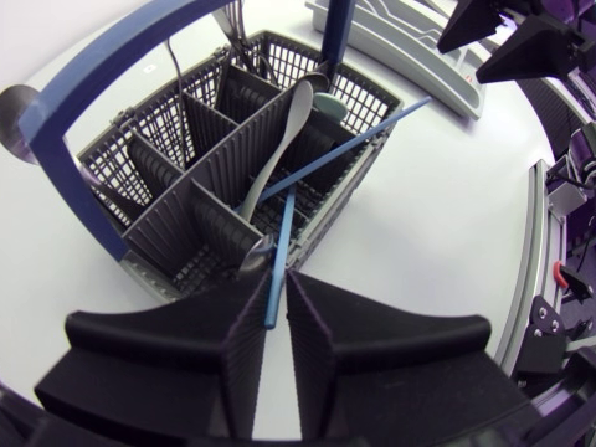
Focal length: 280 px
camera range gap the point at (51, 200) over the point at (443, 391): 20.2cm
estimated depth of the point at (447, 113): 39.4cm
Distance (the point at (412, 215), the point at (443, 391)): 29.1cm
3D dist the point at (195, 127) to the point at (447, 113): 39.4cm
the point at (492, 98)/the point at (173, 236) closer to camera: the point at (173, 236)
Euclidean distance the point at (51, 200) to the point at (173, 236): 21.6cm
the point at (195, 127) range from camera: 20.8cm
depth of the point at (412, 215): 30.3cm
